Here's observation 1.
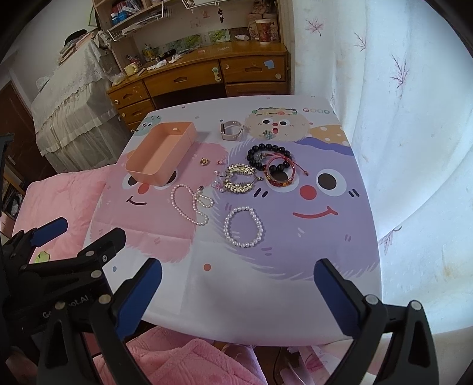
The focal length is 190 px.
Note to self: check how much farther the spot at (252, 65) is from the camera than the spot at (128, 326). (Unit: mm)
739 mm
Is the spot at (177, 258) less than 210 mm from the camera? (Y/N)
N
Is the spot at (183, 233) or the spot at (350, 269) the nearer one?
the spot at (350, 269)
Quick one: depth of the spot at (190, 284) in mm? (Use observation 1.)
275 mm
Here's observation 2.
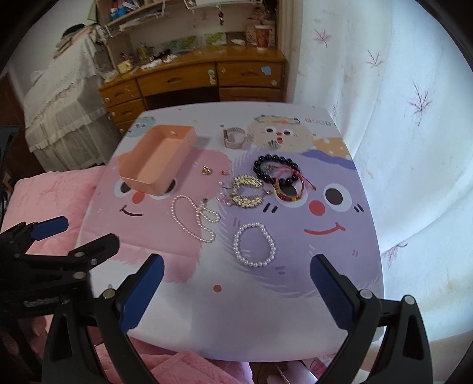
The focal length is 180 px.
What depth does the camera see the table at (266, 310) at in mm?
243 mm
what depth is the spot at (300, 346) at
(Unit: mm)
205 mm
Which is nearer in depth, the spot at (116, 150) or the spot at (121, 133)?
the spot at (116, 150)
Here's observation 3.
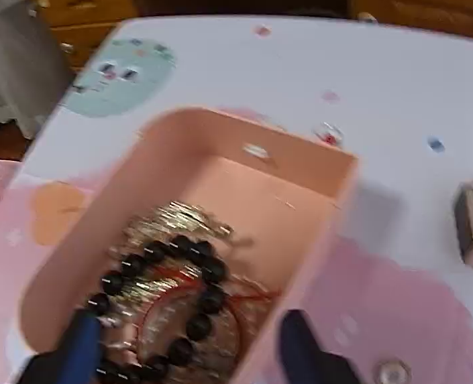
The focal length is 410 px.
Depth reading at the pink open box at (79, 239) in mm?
226 mm
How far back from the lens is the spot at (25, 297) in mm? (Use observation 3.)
199 mm
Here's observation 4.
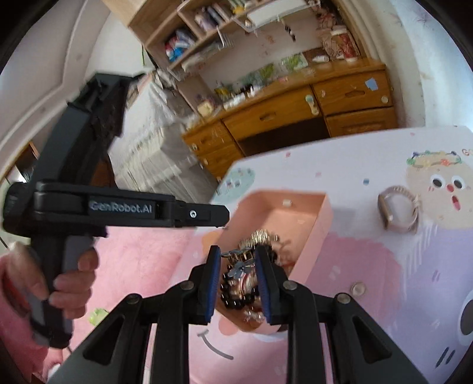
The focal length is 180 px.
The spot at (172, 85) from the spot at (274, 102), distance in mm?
782 mm
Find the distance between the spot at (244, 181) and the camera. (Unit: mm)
409 mm
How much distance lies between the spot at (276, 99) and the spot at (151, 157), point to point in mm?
976 mm
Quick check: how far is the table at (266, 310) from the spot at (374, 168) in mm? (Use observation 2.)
335 mm
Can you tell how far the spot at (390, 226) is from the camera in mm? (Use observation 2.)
237 mm
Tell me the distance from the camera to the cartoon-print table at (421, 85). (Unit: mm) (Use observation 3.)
306 mm
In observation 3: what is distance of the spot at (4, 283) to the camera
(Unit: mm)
261 mm
